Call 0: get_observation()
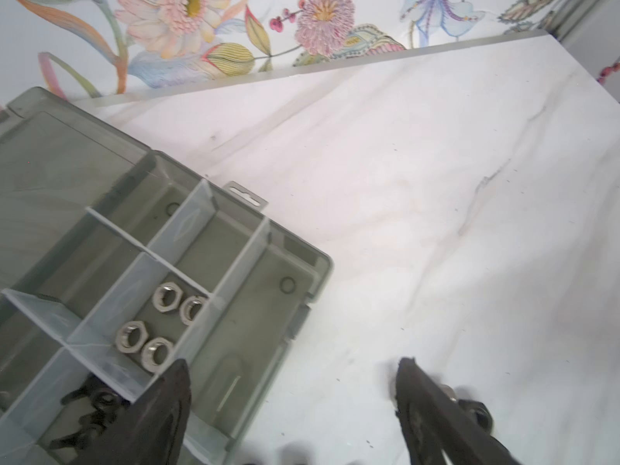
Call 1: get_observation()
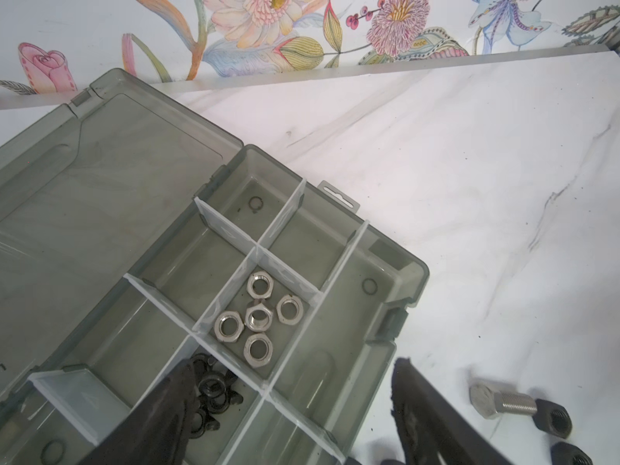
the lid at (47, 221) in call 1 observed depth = 23 cm.
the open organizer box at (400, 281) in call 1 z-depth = 26 cm.
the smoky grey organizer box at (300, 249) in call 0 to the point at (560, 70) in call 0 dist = 52 cm.
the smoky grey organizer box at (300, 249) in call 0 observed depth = 23 cm.
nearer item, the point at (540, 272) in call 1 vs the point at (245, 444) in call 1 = The point at (245, 444) in call 1.
